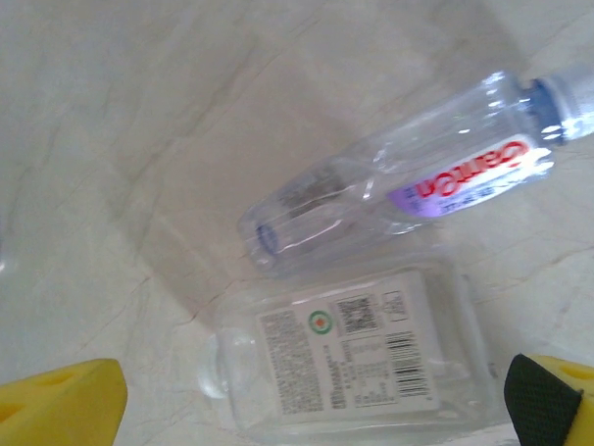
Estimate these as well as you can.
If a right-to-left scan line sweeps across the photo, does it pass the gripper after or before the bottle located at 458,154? After.
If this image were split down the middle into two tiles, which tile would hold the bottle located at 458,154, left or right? Right.
